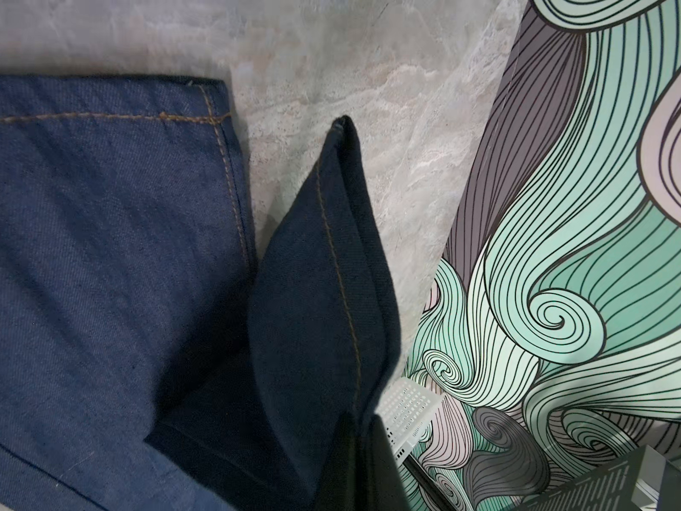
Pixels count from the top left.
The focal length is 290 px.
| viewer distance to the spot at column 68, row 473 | 18.1 centimeters. |
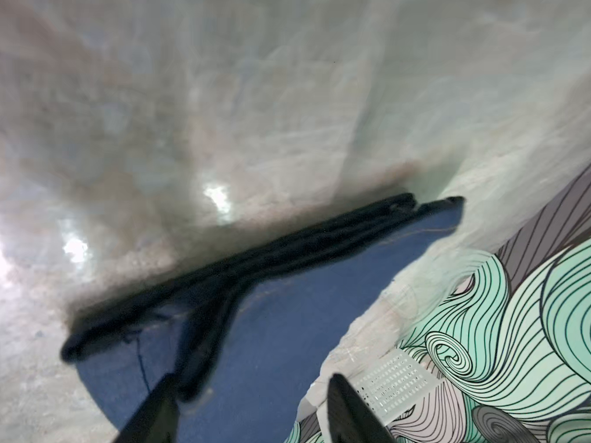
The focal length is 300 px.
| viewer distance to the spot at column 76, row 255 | 7.0 centimeters. |
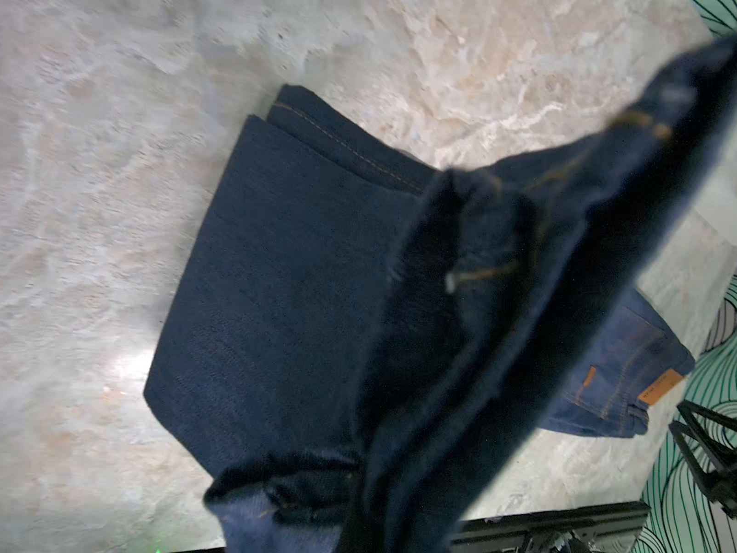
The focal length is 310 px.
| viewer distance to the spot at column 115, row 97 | 21.1 centimeters. |
